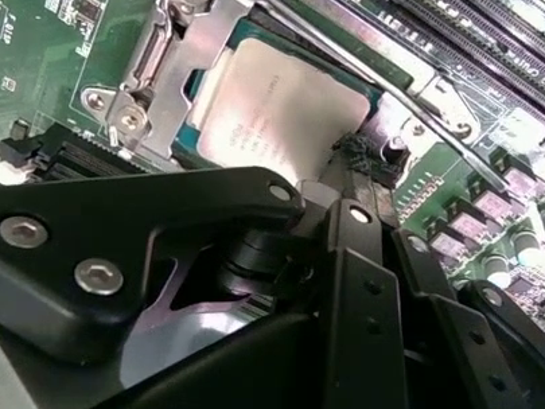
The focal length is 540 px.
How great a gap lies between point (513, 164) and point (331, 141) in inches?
2.08

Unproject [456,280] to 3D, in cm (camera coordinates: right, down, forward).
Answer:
(6.6, 2.7, 18.6)

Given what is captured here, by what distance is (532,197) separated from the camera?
0.523 ft

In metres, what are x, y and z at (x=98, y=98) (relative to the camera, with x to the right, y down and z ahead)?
(-0.053, -0.032, 0.168)

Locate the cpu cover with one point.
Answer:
(176, 46)

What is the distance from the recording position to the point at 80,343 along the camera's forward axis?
0.070 metres

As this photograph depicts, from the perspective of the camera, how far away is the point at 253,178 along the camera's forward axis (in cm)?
11.1

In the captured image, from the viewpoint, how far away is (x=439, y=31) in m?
0.132

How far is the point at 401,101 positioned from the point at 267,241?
0.203ft

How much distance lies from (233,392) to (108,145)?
0.411 ft

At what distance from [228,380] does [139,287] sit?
0.058ft

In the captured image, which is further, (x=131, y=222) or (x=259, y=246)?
(x=259, y=246)

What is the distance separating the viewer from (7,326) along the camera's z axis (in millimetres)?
72

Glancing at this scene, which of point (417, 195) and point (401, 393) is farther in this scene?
point (417, 195)

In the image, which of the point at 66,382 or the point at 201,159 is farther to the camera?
the point at 201,159

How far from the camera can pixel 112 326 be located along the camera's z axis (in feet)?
0.230

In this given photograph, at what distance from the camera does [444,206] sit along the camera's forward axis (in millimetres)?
168

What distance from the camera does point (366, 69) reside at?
141 millimetres
